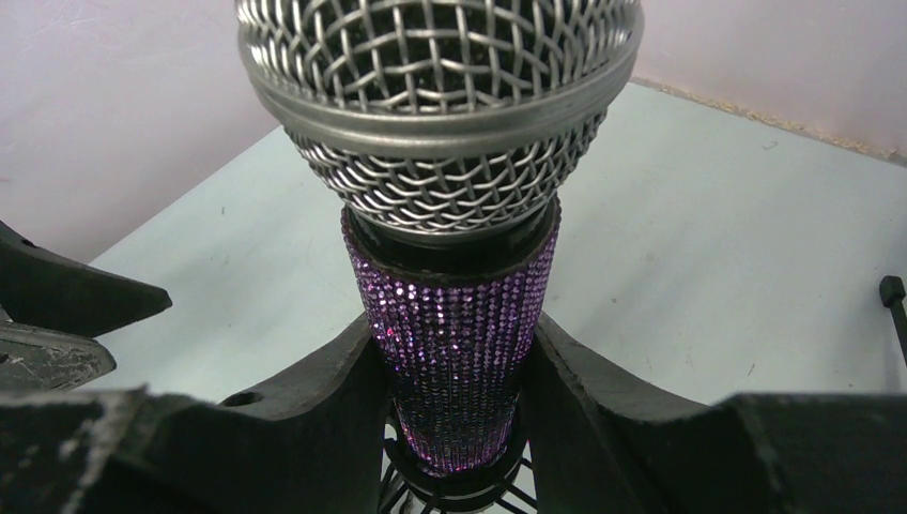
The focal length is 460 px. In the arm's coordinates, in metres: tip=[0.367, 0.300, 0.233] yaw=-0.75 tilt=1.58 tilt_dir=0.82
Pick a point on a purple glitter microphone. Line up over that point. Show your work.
Purple glitter microphone: pixel (450, 311)
Where the gripper would land: (533, 481)
Offset right in the picture ~ 0.013 m, after correcting for the viewing angle (in raw pixels, the point is left of the landing spot)
Offset up in the picture ~ -0.039 m, after correcting for the viewing angle (in raw pixels, the point is above the landing spot)
Picture right, in the arm's axes = (cos(yaw), sin(yaw)) = (cos(-0.75), sin(-0.75)) = (0.732, -0.682)
Picture up, in the arm's axes = (-sin(yaw), cos(yaw)) = (0.682, 0.732)
Move = offset right * picture right + offset up * picture up = 0.013 * (0.732, -0.682) + (-0.039) * (0.682, 0.732) = (-0.017, -0.037) m
Target = tip + move = (0.367, 0.300) + (-0.017, -0.037) = (0.350, 0.263) m
Distance to move = sqrt((-0.017)**2 + (-0.037)**2) = 0.041 m
Already lined up (within 0.02 m)? 0.041 >= 0.02, so no
